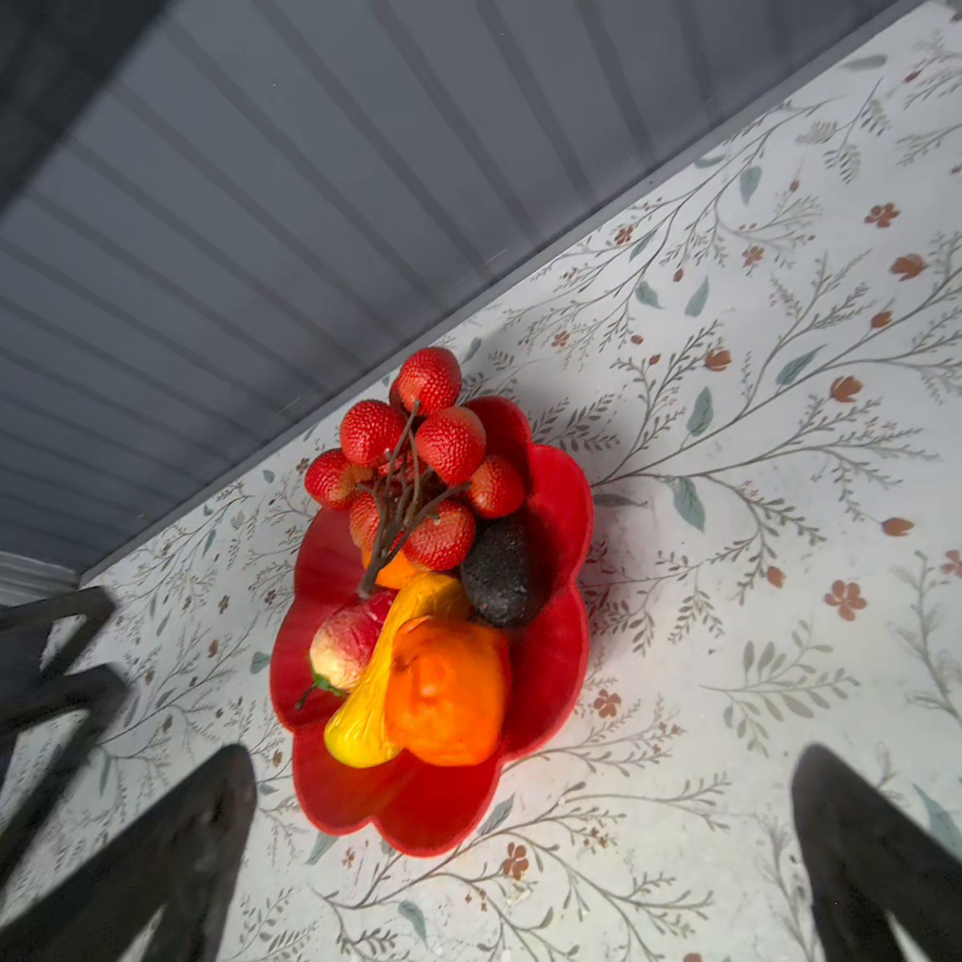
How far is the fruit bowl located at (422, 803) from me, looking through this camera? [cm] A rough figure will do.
approx. 29 centimeters
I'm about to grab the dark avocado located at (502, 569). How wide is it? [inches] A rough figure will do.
approx. 2 inches
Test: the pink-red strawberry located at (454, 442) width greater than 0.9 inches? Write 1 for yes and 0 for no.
1
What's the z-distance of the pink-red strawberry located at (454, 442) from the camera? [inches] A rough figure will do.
approx. 12 inches
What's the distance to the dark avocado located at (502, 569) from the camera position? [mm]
approx. 306 millimeters
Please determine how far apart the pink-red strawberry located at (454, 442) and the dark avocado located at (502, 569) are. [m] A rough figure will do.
approx. 0.07 meters
